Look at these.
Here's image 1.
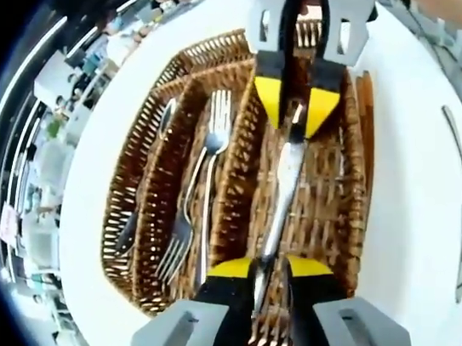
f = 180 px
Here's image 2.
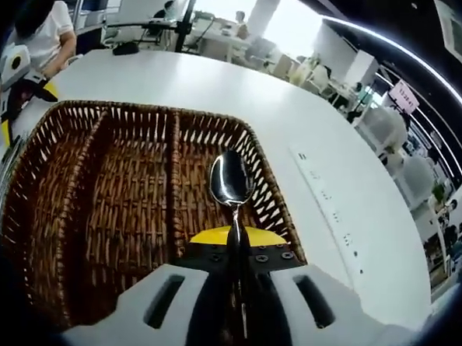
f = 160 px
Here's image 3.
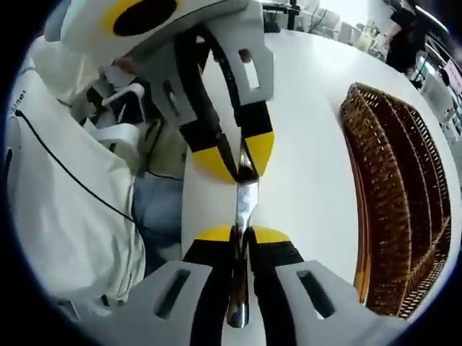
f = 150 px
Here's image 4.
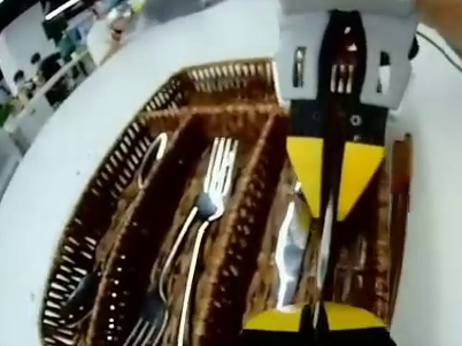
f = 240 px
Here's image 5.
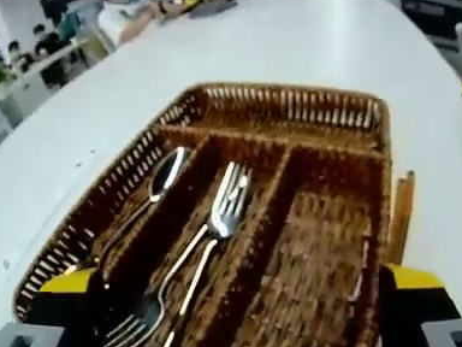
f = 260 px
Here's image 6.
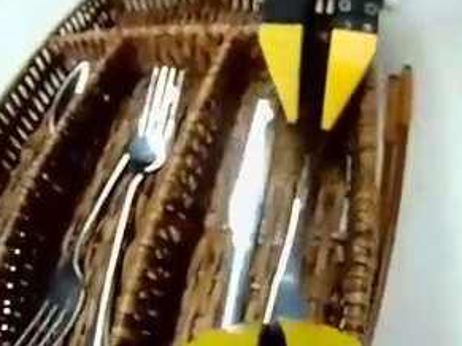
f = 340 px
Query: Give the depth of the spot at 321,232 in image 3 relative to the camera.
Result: around 11.7 centimetres
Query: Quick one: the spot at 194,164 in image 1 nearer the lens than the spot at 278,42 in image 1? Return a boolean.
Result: false
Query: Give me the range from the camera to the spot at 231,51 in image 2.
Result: around 178.3 centimetres
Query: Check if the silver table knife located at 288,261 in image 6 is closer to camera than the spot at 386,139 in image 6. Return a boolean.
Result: true
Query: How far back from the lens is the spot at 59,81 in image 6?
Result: around 25.5 centimetres
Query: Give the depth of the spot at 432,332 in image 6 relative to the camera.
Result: around 13.1 centimetres
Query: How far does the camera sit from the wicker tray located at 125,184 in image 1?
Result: around 20.9 centimetres
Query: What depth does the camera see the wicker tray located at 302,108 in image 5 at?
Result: around 28.7 centimetres
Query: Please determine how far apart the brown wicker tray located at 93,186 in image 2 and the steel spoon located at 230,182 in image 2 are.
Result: around 13.2 centimetres
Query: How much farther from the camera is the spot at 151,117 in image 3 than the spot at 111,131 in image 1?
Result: 21.8 centimetres
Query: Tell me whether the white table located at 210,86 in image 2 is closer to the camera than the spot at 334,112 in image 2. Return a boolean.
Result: true
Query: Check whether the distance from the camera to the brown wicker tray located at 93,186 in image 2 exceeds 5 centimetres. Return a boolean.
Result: true
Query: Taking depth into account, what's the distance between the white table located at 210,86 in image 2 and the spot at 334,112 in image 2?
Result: around 65.8 centimetres
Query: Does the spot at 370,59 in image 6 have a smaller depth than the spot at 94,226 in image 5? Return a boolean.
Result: true
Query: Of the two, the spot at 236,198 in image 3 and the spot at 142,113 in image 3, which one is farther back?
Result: the spot at 142,113 in image 3
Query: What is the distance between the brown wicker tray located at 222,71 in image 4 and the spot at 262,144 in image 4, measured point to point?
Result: around 16.8 centimetres
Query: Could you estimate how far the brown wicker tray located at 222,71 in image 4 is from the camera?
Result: around 29.5 centimetres
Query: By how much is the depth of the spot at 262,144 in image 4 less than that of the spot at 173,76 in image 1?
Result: 9.0 centimetres
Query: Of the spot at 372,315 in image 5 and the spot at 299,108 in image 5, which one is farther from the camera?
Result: the spot at 299,108 in image 5
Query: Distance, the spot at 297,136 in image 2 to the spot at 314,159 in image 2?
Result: around 6.7 centimetres
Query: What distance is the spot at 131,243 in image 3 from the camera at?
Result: around 24.1 centimetres
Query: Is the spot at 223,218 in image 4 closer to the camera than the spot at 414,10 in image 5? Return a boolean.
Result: true
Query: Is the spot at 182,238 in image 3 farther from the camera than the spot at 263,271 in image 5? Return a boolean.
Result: false
